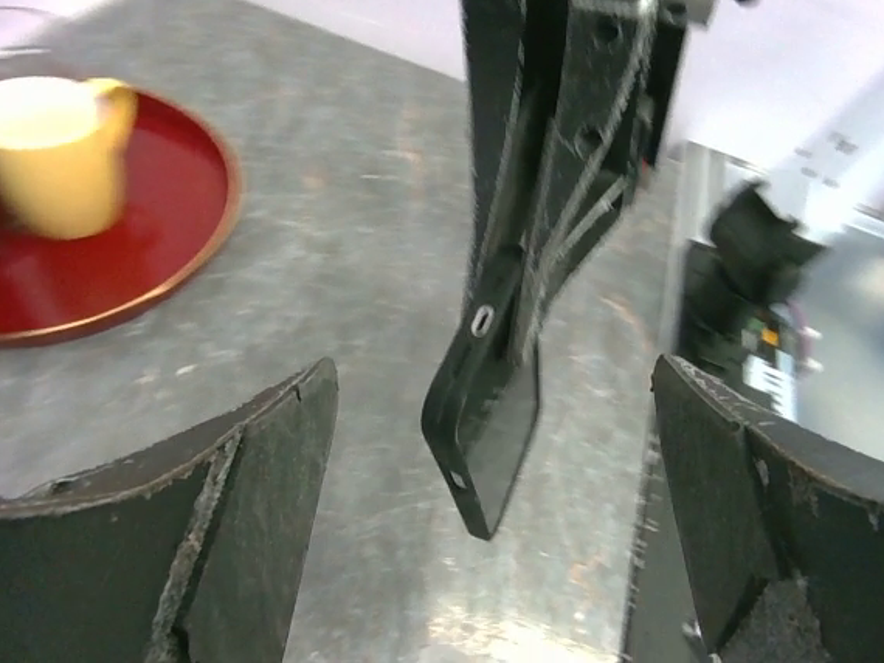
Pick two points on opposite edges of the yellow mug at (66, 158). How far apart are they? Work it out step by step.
Real size ≈ 12.1 cm
Edges: (66, 79), (66, 239)
Size in pixels = 239 - 79 = 160 px
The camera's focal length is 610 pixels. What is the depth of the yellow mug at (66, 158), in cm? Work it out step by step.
Distance from the camera = focal length × real size / size in pixels = 610 × 12.1 / 160 = 46.1 cm
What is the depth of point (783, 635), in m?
0.080
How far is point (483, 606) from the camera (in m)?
0.388
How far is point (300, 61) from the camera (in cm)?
71.9
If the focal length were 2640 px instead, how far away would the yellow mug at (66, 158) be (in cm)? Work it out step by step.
Distance from the camera = focal length × real size / size in pixels = 2640 × 12.1 / 160 = 199.7 cm
